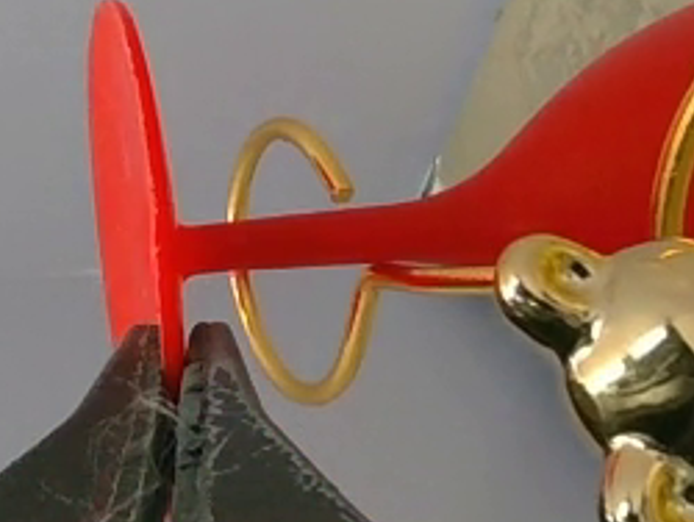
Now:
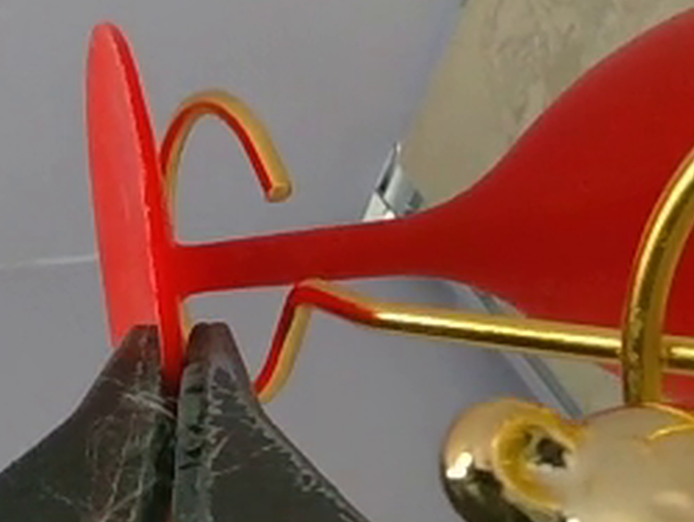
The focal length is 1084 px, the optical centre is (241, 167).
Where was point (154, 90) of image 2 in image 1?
[202, 102]
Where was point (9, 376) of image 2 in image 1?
[67, 377]
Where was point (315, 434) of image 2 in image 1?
[362, 433]
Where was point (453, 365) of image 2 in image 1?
[497, 369]
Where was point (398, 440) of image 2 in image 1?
[444, 439]
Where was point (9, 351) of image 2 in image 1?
[66, 353]
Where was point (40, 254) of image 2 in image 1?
[93, 263]
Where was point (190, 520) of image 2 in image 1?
on the gripper
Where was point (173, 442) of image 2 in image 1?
on the gripper
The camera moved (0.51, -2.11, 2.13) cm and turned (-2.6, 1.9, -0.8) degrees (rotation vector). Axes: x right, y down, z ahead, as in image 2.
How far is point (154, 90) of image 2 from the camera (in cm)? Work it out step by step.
Same point in image 1: (202, 102)
Lens distortion: small
Corrected for the turn = (202, 102) rotated by (2.6, -1.9, 0.8) degrees = (167, 52)
Shift in y = 52 − 90 = -38 px
Pixels from centre = 52 − 167 = -115 px
Depth = (focal length × move down − pixels from centre × move ahead) ÷ shift = (1084 × (-2.11) − (-115) × 2.13) ÷ (-38) = (-2287.24 − (-244.95)) ÷ (-38) = -2042.29 ÷ (-38) = 53.7 cm
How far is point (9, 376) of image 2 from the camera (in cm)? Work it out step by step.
Same point in image 1: (67, 377)
Lens distortion: small
Corrected for the turn = (67, 377) rotated by (2.6, -1.9, 0.8) degrees = (29, 325)
Shift in y = 325 − 376 = -51 px
Pixels from centre = 325 − 167 = 158 px
Depth = (focal length × move down − pixels from centre × move ahead) ÷ shift = (1084 × (-2.11) − 158 × 2.13) ÷ (-51) = (-2287.24 − 336.54) ÷ (-51) = -2623.78 ÷ (-51) = 51.4 cm
